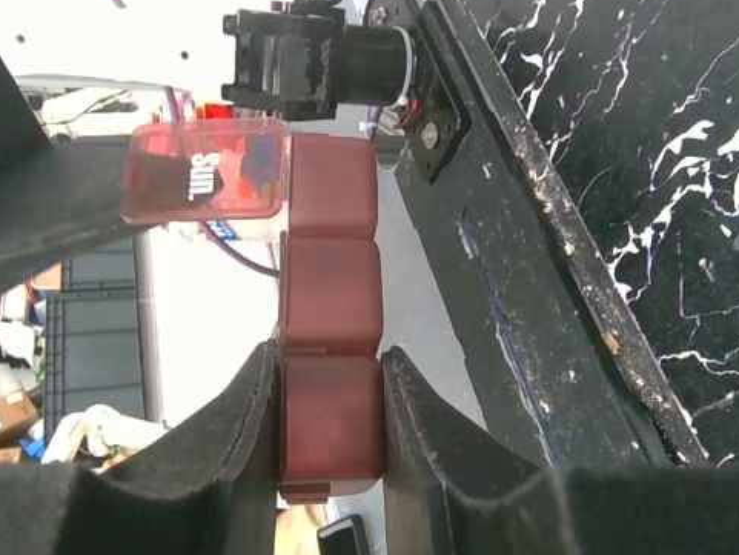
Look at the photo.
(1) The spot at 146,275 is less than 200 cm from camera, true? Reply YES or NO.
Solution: NO
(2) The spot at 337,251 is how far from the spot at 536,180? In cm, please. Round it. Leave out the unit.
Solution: 27
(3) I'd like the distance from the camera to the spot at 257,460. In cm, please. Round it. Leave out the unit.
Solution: 9
